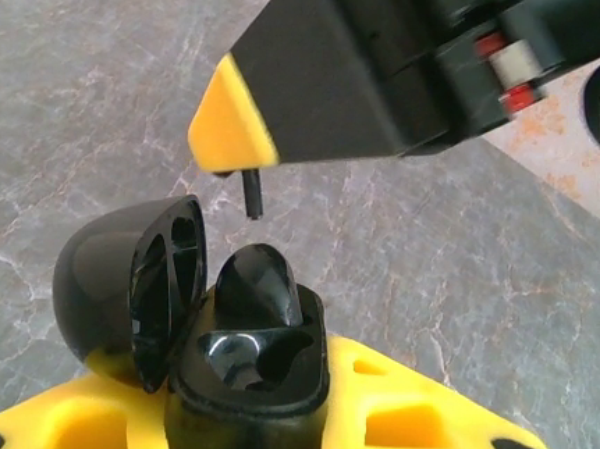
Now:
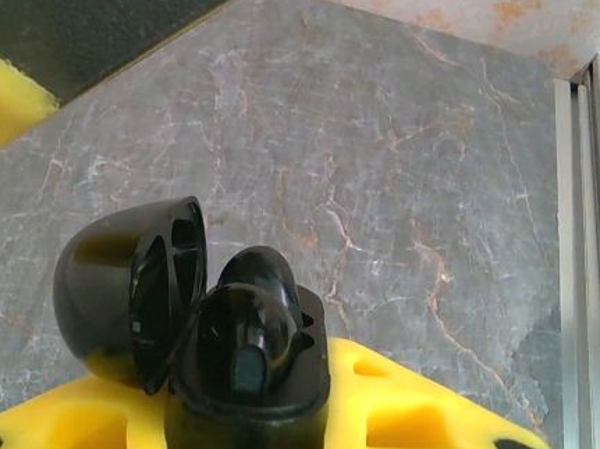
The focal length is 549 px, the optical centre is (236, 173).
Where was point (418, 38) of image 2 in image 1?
[549, 197]
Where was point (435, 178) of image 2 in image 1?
[544, 348]
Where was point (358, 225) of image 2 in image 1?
[459, 366]
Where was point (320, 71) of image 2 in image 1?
[449, 193]
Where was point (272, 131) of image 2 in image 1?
[392, 234]
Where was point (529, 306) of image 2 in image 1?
out of view
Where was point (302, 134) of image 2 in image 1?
[421, 248]
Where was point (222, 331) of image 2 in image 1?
on the gripper
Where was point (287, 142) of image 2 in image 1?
[404, 251]
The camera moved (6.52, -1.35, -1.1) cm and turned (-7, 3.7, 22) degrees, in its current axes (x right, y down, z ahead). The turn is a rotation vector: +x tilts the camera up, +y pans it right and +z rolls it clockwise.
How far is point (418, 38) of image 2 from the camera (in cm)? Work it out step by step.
In image 1: (549, 197)
Lens distortion: small
Corrected for the turn = (549, 197) rotated by (7, -3.7, -22) degrees = (483, 21)
Parallax in x = 483 − 418 = 65 px
Pixels from centre = 483 − 236 = 247 px
Depth = (focal length × move right − pixels from centre × move ahead) / parallax = (549 × 6.52 − 247 × (-1.1)) / 65 = (3579.48 − (-271.7)) / 65 = 3851.18 / 65 = 59.2 cm
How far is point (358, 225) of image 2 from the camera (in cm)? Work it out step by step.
In image 1: (459, 366)
Lens distortion: small
Corrected for the turn = (459, 366) rotated by (7, -3.7, -22) degrees = (455, 206)
Parallax in x = 455 − 358 = 97 px
Pixels from centre = 455 − 236 = 219 px
Depth = (focal length × move right − pixels from centre × move ahead) / parallax = (549 × 6.52 − 219 × (-1.1)) / 97 = (3579.48 − (-240.9)) / 97 = 3820.38 / 97 = 39.4 cm
